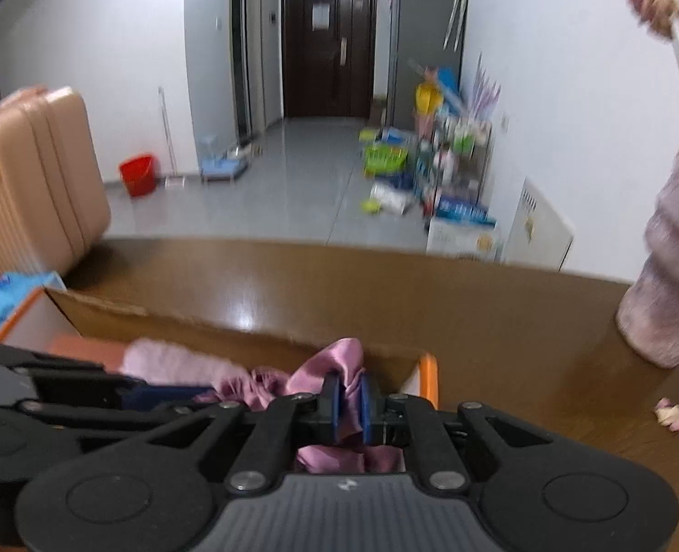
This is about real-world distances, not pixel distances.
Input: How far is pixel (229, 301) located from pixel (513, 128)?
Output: 1.41 meters
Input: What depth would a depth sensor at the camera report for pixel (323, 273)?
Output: 0.34 meters
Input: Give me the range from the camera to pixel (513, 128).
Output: 1.22 meters
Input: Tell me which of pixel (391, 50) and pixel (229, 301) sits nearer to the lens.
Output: Pixel (229, 301)
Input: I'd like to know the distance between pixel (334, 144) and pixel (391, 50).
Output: 1.23 meters
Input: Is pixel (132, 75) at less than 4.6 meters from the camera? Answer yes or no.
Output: Yes
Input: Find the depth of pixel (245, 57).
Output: 2.86 meters
